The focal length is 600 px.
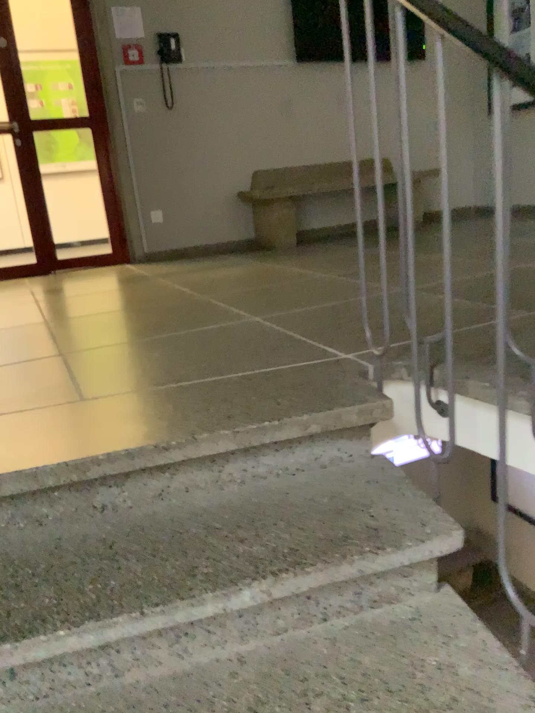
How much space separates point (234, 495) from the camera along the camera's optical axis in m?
1.31

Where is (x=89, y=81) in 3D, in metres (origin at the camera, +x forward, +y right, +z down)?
(4.38, -1.30, -1.97)

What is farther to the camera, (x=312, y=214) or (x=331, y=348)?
(x=312, y=214)

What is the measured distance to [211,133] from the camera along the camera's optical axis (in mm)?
4766

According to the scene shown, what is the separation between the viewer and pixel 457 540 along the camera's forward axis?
1.13 m

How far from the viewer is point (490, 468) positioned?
44.3 inches

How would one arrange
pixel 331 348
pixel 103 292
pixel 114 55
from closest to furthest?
pixel 331 348, pixel 103 292, pixel 114 55

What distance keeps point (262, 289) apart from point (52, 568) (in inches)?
76.5

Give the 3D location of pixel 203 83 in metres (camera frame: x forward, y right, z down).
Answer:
(4.62, -0.49, -2.06)

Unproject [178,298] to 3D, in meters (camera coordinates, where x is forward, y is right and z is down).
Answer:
(2.90, -0.43, -0.25)

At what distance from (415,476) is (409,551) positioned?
278mm

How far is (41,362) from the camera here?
1.96m

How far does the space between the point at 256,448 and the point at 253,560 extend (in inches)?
12.0

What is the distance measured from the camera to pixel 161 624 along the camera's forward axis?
1.03 metres

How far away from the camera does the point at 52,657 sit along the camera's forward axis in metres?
1.02

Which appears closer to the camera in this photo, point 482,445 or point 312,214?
point 482,445

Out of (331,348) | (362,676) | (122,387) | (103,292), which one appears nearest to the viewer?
(362,676)

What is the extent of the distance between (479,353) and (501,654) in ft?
2.54

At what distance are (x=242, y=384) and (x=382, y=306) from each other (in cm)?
43

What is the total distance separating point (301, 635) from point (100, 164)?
13.6 ft

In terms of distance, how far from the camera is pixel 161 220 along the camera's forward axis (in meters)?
4.74

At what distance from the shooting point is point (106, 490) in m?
1.30
